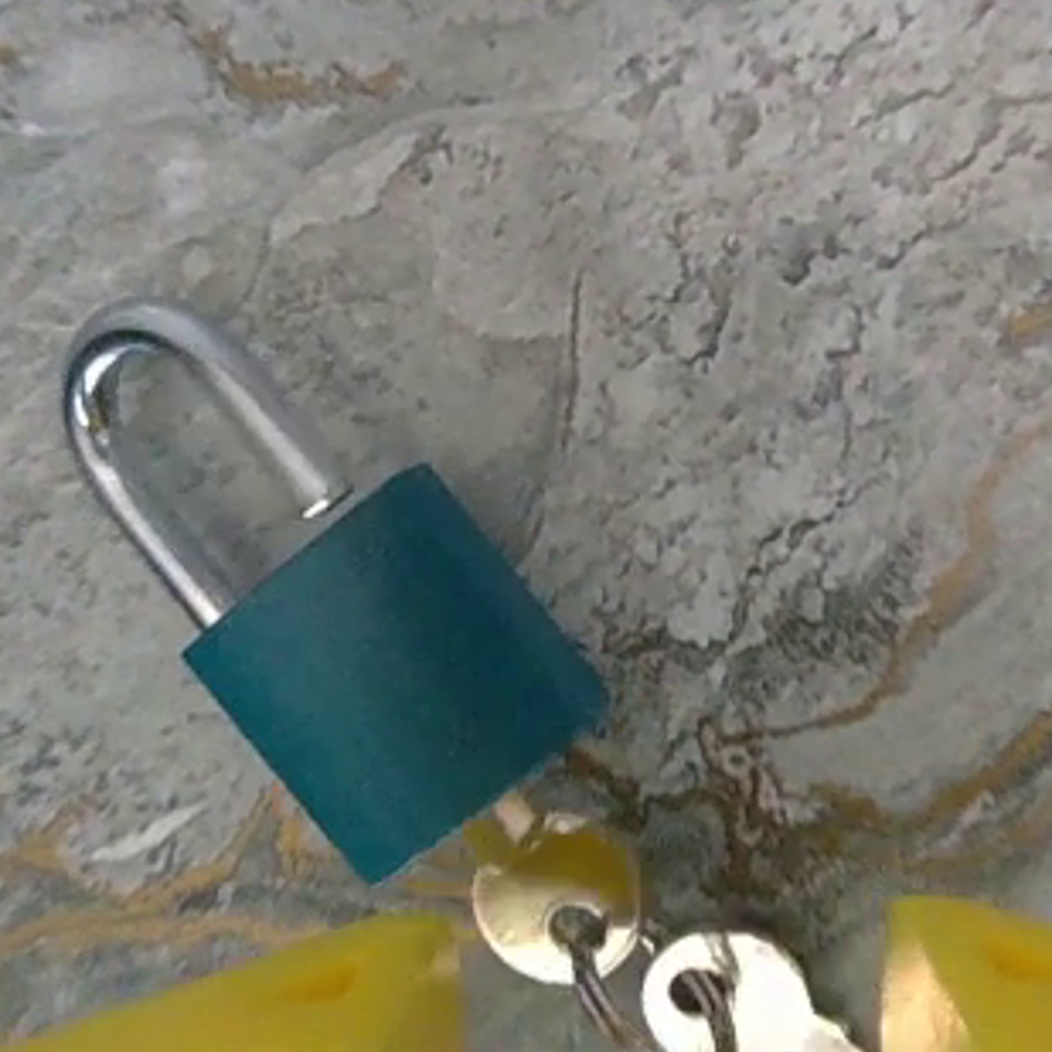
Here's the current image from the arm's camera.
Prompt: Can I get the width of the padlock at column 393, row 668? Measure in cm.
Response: 2.3 centimetres

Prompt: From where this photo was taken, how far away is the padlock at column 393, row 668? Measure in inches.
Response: 3.9 inches

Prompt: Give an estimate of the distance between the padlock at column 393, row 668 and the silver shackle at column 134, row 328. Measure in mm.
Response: 38 millimetres

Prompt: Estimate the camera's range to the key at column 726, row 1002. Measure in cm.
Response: 10.9 centimetres

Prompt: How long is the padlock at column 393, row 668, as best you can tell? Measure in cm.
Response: 5.2 centimetres

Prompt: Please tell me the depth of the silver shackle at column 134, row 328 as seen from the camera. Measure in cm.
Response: 11.0 centimetres

